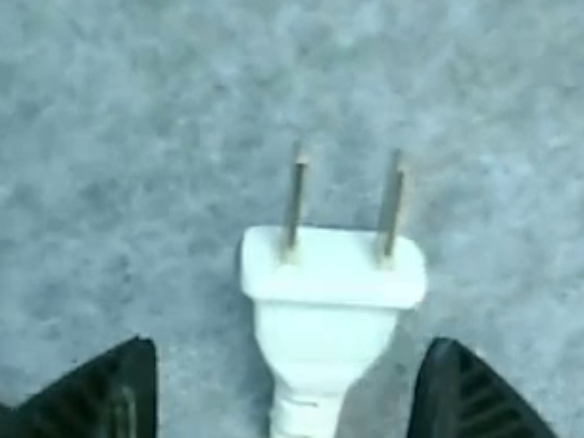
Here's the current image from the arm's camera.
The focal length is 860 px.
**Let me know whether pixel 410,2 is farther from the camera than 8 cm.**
Yes.

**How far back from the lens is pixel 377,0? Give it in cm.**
Approximately 10.9 cm.

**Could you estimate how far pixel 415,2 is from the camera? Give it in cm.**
Approximately 10.9 cm.

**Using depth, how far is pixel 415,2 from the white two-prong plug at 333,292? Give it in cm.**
Approximately 3.8 cm.

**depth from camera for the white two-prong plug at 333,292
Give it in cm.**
Approximately 11.5 cm.

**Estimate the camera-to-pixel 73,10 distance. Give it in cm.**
Approximately 10.6 cm.

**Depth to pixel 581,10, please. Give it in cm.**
Approximately 11.2 cm.

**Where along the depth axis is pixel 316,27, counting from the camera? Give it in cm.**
Approximately 11.0 cm.

